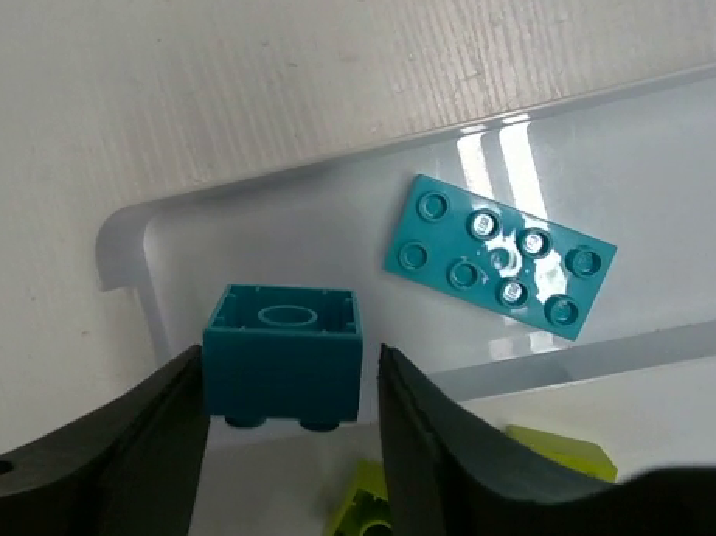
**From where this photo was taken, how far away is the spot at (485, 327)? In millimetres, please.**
roughly 209 millimetres

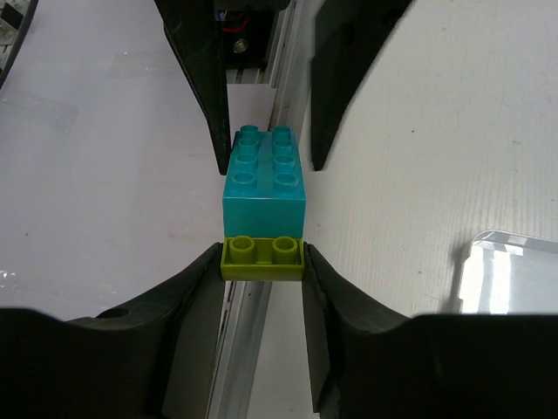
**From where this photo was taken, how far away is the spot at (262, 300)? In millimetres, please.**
roughly 337 millimetres

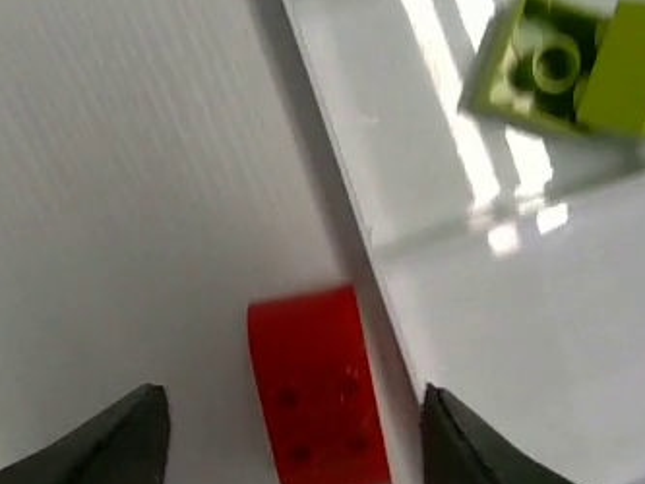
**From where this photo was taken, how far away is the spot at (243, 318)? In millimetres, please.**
roughly 242 millimetres

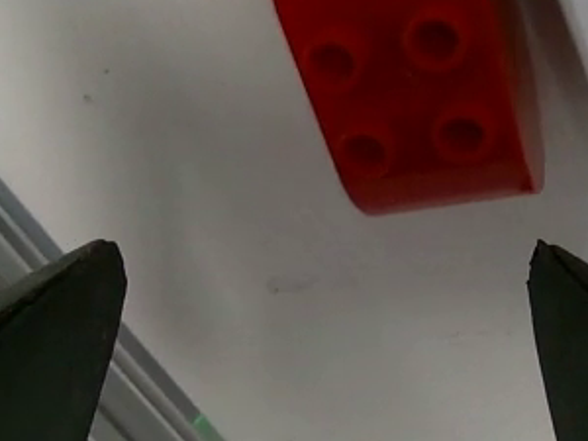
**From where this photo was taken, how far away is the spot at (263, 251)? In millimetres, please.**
roughly 199 millimetres

